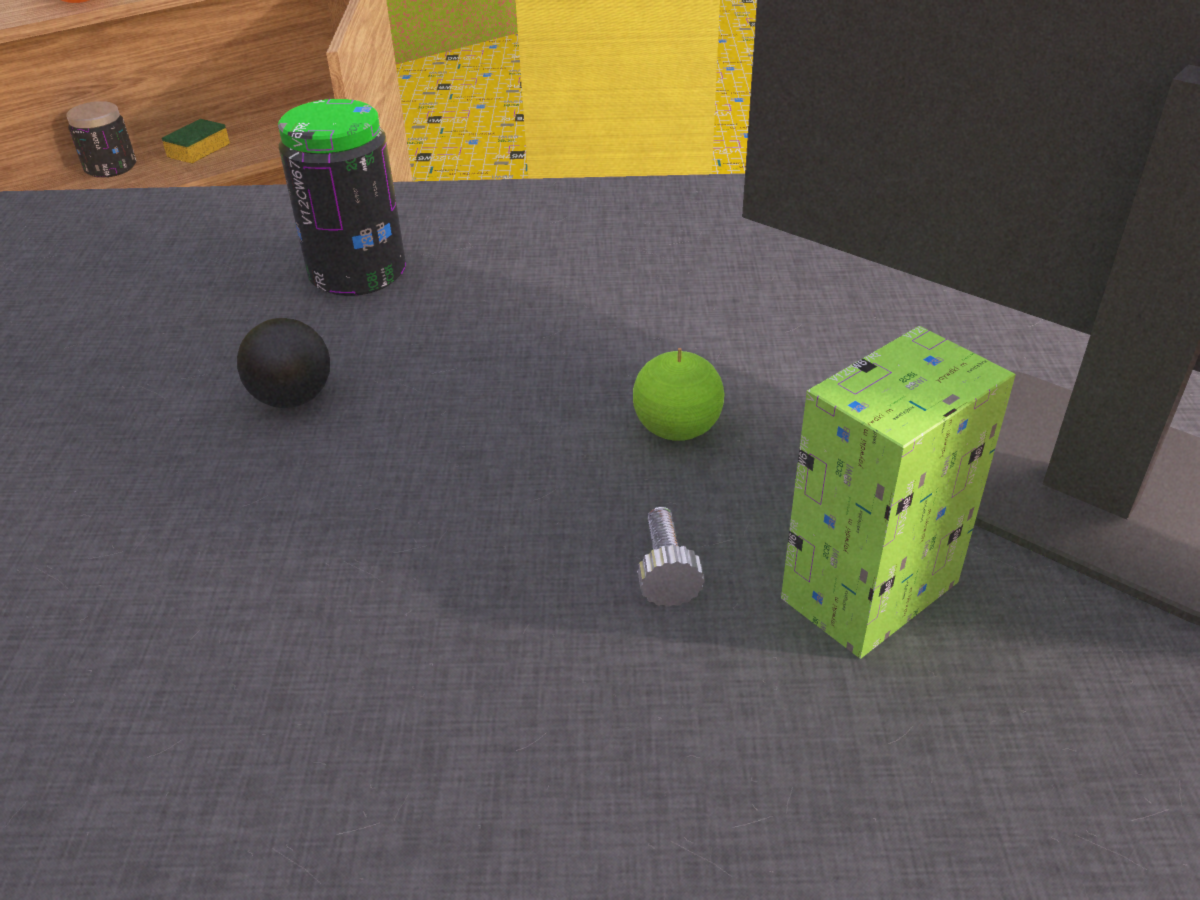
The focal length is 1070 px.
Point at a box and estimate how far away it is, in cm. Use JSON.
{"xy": [890, 484], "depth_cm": 52.6}
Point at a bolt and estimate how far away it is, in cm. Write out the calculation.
Pixel: (668, 564)
Edge pixels: (639, 562), (693, 551)
Size in the image = sqrt((693 - 639)^2 + (562 - 551)^2) = 55 px
Actual size: about 3.2 cm
Distance from the camera = focal length * actual size / size in the image = 1070 * 3.2 / 55 = 62.3 cm
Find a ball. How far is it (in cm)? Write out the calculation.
Pixel: (283, 362)
Edge pixels: (237, 363), (329, 363)
Size in the image = 329 - 237 = 92 px
Actual size: about 6.4 cm
Distance from the camera = focal length * actual size / size in the image = 1070 * 6.4 / 92 = 74.4 cm
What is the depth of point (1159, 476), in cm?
70.8
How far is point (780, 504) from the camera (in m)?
0.710
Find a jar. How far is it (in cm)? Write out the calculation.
Pixel: (342, 195)
Edge pixels: (325, 100), (357, 294)
Size in the image = sqrt((357 - 325)^2 + (294 - 100)^2) = 197 px
Actual size: about 15.9 cm
Distance from the camera = focal length * actual size / size in the image = 1070 * 15.9 / 197 = 86.4 cm
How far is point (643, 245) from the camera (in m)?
0.985
